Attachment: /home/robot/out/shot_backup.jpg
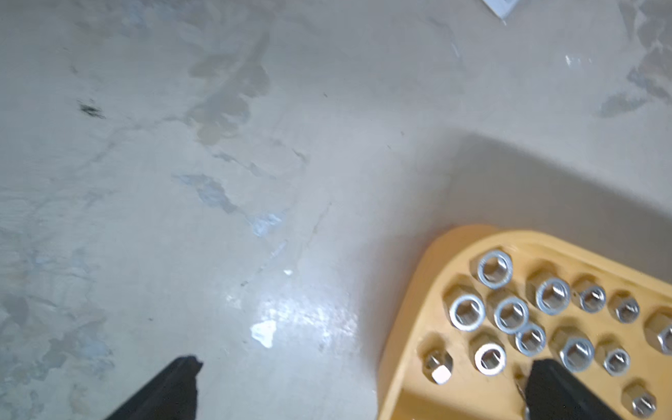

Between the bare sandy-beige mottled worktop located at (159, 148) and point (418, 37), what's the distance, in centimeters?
17.1 centimeters
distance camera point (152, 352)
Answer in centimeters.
24.3 centimeters
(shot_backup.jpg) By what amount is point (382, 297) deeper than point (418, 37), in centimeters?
3.1 centimeters
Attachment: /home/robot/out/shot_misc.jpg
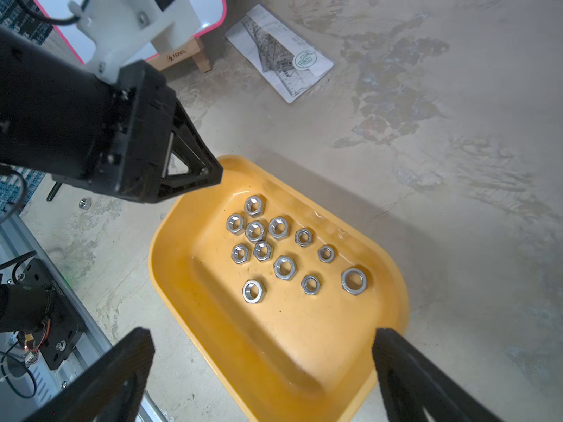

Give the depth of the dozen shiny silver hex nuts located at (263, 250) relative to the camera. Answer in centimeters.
29.1 centimeters
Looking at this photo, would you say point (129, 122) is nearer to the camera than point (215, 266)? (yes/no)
yes
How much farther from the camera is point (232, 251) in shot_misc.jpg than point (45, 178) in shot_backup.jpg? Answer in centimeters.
6.9 centimeters
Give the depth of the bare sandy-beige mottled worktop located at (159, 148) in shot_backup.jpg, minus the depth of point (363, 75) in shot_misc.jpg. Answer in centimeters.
-10.5 centimeters
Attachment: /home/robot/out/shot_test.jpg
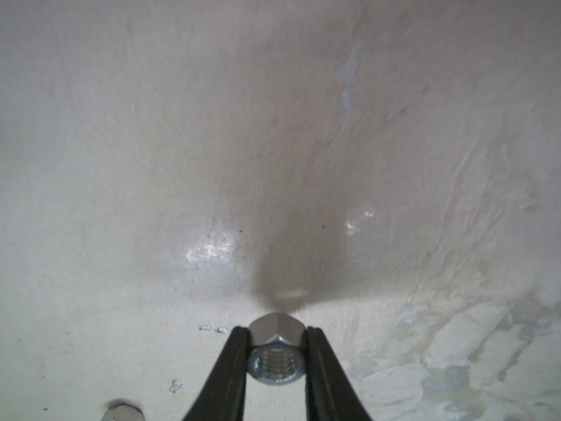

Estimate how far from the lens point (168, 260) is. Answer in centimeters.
10.8 centimeters
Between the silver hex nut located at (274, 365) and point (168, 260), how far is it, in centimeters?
6.2 centimeters
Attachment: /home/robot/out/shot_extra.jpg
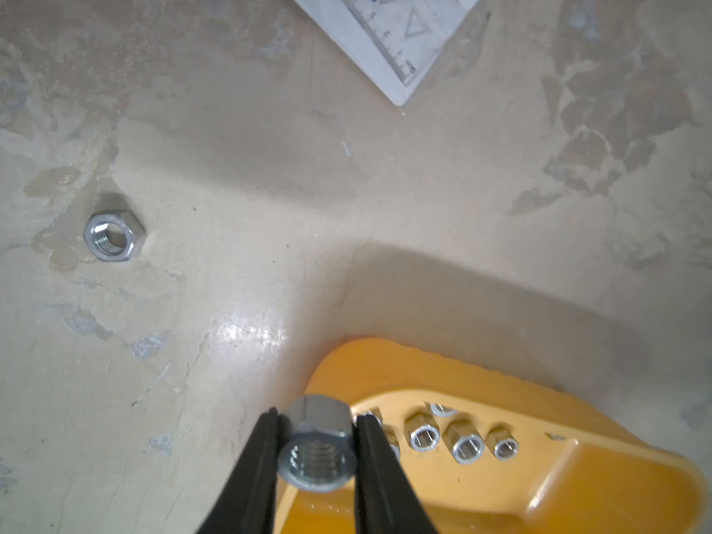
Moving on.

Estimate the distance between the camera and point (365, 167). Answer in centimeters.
16.3 centimeters
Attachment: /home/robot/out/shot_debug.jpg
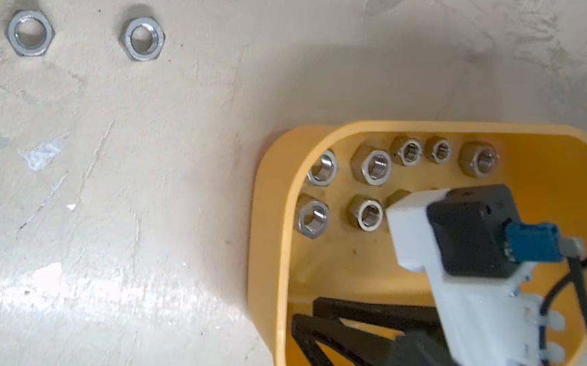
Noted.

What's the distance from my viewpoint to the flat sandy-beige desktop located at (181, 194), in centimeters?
28.5 centimeters
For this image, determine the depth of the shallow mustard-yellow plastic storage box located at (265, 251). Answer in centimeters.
28.8 centimeters
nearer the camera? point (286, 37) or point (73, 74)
point (73, 74)
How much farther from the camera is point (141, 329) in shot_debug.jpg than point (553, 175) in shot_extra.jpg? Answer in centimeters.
10.3 centimeters
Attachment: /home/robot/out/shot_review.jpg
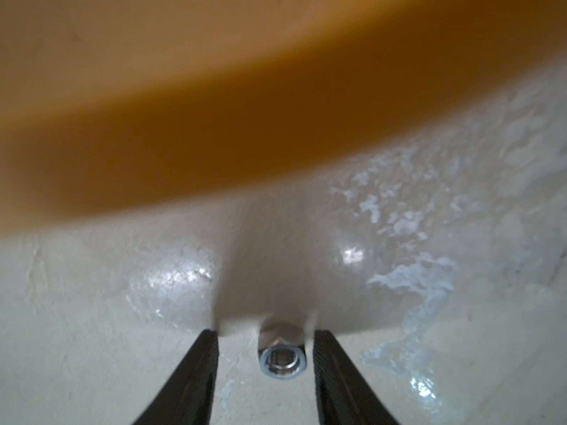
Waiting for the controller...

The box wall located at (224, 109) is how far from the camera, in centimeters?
7.3 centimeters
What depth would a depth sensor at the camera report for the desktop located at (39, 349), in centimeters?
10.0 centimeters
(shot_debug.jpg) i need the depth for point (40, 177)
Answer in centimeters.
23.9 centimeters
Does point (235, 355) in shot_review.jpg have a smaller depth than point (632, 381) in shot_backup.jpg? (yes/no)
yes
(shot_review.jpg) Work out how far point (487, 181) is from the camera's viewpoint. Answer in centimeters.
8.6 centimeters
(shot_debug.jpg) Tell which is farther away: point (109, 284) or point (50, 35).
point (109, 284)
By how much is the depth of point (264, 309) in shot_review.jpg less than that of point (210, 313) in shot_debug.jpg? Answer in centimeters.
21.5 centimeters
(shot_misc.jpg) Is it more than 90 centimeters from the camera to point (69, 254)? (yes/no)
no
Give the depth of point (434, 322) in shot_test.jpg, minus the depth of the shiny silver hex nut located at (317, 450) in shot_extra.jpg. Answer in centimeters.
2.7 centimeters
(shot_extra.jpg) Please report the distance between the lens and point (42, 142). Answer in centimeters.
12.6 centimeters
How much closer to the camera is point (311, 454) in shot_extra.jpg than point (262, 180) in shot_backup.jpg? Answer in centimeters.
13.3 centimeters
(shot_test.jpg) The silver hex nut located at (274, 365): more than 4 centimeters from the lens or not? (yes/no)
yes
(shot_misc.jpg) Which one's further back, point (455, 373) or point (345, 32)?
point (345, 32)
